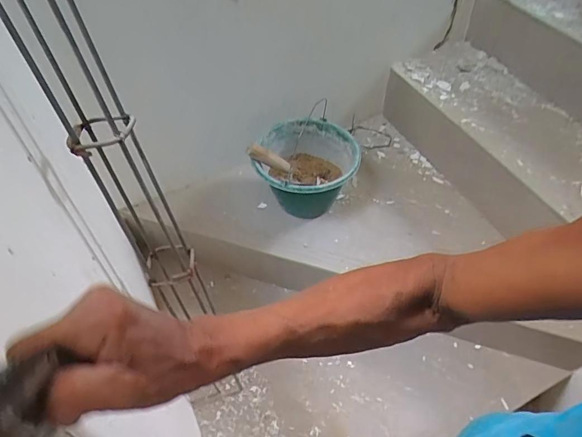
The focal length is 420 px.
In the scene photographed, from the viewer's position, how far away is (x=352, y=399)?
101.9cm

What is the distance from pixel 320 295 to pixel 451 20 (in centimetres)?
109.4

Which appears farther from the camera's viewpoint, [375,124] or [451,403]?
[375,124]

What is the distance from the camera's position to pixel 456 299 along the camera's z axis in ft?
1.114

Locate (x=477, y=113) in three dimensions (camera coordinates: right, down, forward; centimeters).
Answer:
(48.6, -27.3, 110.3)

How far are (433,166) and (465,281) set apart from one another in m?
0.997

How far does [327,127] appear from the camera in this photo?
113.0cm

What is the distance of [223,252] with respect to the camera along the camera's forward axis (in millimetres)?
1157

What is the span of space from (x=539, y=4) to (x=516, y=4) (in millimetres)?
146

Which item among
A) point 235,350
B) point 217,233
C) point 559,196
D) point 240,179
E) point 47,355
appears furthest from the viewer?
point 240,179

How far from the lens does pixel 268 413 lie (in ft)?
3.315

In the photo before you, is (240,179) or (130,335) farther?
(240,179)

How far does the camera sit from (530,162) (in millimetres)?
1003

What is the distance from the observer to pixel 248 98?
4.391 feet

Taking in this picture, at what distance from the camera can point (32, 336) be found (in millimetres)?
227

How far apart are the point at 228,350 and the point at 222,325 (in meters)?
0.021

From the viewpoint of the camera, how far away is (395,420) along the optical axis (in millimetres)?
997

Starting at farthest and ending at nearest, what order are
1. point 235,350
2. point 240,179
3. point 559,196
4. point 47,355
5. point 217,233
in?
point 240,179, point 217,233, point 559,196, point 235,350, point 47,355

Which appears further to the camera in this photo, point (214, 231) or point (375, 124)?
point (375, 124)

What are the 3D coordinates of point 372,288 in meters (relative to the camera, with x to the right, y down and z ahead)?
(0.069, 0.059, 0.359)

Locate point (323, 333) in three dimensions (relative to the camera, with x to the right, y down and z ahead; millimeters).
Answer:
(25, 91, 335)

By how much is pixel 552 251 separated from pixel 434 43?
3.657ft

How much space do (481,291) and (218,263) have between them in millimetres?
955
